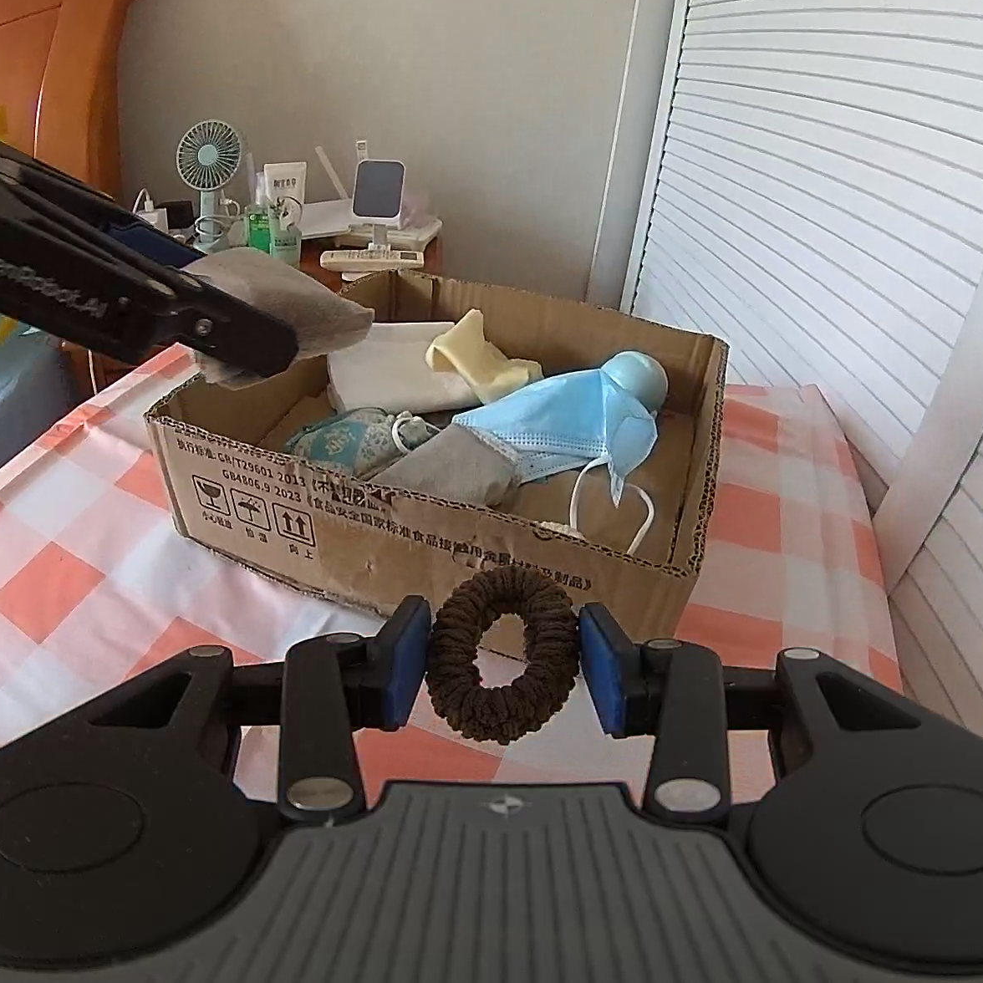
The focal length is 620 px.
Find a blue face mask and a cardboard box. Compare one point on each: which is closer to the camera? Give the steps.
Blue face mask: at (561, 422), depth ~ 35.3 cm
Cardboard box: at (343, 539), depth ~ 25.5 cm
Comparison: 25.5 < 35.3
Closer: cardboard box
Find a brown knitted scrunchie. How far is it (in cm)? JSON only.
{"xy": [506, 713], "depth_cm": 12.7}
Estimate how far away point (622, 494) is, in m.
0.336
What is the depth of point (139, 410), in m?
0.395
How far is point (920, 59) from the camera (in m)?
0.326
